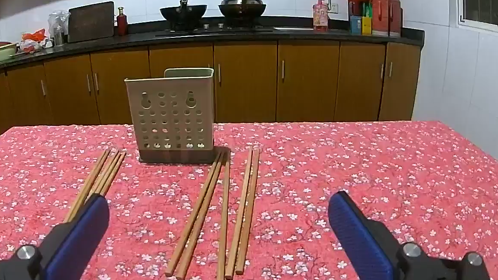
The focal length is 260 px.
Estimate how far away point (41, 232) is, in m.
0.26
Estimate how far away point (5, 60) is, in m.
1.53
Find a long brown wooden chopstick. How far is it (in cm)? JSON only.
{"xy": [169, 271], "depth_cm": 22.5}
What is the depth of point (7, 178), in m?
0.36
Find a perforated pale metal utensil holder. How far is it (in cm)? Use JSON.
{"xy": [172, 108], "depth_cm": 39.2}
